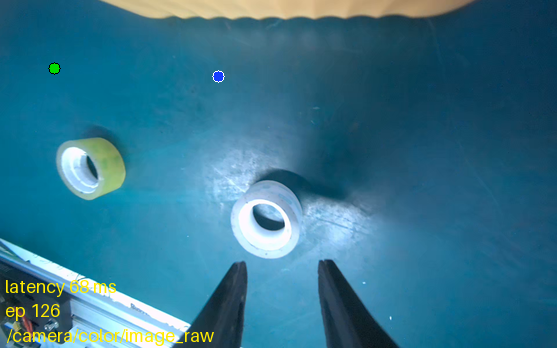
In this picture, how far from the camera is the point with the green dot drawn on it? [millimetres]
154 millimetres

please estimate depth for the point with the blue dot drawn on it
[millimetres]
130 millimetres

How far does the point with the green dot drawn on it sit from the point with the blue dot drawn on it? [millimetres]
140 millimetres

